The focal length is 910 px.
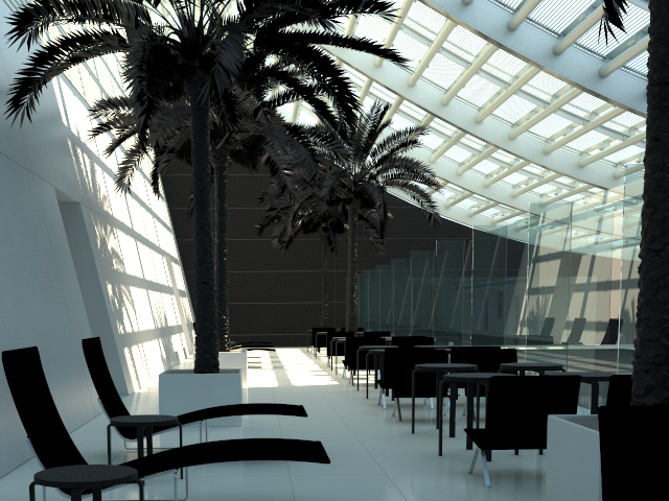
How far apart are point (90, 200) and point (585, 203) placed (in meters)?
9.07

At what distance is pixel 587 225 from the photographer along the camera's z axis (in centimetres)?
1075

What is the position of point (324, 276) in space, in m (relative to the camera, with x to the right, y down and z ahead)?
(-0.36, 0.95, 33.17)

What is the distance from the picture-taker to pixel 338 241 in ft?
120

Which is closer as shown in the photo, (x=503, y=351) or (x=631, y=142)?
(x=503, y=351)

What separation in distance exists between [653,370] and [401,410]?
6.92 m

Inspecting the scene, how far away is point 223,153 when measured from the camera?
17339mm

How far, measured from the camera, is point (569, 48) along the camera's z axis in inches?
716

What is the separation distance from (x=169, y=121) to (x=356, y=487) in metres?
10.2

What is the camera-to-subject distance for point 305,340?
119ft

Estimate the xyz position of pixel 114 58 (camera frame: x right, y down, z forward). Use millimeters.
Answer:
(-6634, -5648, 28609)

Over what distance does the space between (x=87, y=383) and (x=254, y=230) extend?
2217 centimetres

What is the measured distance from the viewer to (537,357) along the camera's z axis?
36.7ft

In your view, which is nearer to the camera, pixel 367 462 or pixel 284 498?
pixel 284 498

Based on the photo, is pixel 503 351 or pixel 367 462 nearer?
pixel 367 462

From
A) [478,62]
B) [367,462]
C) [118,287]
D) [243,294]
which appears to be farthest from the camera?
[243,294]

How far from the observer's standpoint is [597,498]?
5393mm

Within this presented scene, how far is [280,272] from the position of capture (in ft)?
119

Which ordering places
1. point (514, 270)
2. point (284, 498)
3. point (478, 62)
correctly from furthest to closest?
point (478, 62)
point (514, 270)
point (284, 498)

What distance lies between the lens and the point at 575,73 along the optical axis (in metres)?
18.2

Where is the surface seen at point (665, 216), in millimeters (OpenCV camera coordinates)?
(2070, -189, 6006)

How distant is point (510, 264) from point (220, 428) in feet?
17.8

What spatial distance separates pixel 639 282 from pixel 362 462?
3.16m
